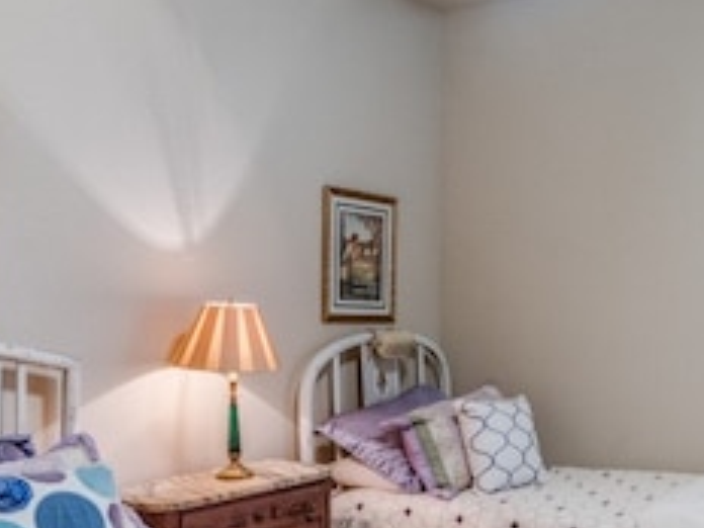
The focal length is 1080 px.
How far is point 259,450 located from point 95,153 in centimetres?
124

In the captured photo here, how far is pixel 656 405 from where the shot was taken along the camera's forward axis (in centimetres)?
438

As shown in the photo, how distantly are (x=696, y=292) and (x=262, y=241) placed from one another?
174 centimetres

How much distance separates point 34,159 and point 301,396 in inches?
53.1

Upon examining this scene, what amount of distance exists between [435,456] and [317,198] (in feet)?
3.70

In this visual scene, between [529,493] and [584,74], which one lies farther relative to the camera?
[584,74]

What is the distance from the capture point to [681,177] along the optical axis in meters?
4.34

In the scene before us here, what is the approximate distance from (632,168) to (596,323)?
0.68m

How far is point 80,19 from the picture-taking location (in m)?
3.52

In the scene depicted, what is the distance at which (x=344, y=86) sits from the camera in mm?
4524

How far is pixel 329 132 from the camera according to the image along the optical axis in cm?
445

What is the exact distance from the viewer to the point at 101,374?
3562 millimetres

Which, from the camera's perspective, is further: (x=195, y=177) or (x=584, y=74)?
(x=584, y=74)

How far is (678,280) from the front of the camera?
434 cm

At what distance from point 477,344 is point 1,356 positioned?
230cm

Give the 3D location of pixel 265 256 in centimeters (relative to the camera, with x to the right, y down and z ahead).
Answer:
(-30, -3, 414)

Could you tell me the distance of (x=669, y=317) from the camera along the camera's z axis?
4359 millimetres

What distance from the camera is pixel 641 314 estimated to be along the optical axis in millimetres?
4433

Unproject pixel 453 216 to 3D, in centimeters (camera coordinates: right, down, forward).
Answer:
(48, -22, 502)

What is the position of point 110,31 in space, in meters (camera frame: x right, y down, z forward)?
(-0.73, -0.73, 3.61)
